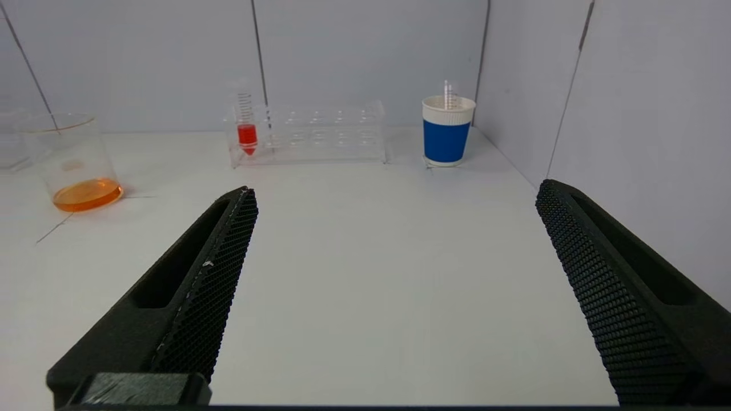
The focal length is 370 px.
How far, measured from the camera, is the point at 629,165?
335mm

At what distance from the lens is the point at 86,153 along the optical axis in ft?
1.439

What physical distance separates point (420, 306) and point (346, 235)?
128mm

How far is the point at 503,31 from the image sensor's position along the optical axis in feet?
1.920

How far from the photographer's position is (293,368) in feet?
0.878

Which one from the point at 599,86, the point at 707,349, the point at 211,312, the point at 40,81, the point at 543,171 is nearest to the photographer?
the point at 707,349

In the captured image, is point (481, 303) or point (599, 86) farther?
point (599, 86)

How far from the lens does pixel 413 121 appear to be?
73.2cm

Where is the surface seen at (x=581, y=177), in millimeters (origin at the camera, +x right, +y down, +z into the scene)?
(234, -36, 407)

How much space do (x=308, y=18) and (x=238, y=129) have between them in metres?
0.235

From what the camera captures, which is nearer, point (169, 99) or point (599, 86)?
point (599, 86)

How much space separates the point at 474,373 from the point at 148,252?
0.335 metres

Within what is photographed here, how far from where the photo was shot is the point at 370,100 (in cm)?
71.0

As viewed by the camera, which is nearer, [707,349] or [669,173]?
[707,349]

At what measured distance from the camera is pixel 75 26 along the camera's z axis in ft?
2.005

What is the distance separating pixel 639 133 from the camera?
32.2 cm

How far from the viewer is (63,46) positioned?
62.6 cm

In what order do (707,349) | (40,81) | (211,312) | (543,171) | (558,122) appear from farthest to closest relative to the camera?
(40,81)
(543,171)
(558,122)
(211,312)
(707,349)

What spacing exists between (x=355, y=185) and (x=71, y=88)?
1.855ft

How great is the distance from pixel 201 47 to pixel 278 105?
6.28 inches

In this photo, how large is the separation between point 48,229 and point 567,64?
62.5 cm

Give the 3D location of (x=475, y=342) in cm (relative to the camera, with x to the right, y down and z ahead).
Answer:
(8.3, 10.2, 28.6)

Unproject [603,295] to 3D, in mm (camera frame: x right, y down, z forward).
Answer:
(56, 21, 88)
